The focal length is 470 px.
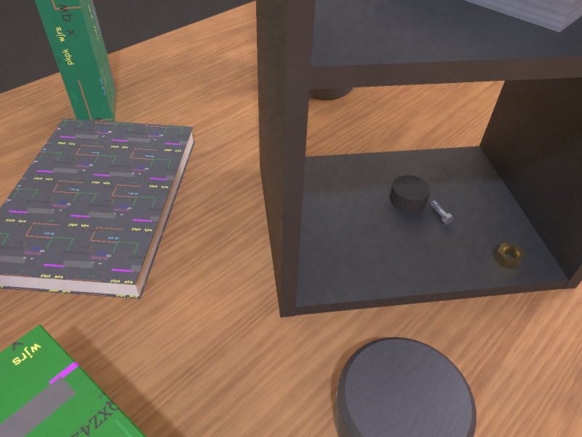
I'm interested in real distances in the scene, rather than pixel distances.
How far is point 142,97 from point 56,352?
0.379 metres

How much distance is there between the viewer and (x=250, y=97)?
22.97 inches

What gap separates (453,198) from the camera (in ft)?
1.473

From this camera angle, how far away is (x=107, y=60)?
0.555 m

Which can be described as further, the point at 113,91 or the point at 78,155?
the point at 113,91

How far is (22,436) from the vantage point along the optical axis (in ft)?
0.795

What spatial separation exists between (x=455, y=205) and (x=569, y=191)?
0.095 meters

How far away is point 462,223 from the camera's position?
0.426m

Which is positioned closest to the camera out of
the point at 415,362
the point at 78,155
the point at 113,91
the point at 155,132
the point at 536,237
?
the point at 415,362

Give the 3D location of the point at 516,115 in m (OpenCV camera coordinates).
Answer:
(0.209, -0.096, 0.439)

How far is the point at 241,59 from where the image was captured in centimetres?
64.9

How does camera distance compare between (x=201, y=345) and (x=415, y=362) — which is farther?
(x=201, y=345)

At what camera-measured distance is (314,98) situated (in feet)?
1.918

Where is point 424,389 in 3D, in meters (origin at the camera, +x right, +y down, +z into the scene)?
(0.083, 0.106, 0.293)

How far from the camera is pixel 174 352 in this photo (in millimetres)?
343

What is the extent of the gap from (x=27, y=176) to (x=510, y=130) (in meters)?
0.458

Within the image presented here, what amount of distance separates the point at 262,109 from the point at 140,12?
2271 mm
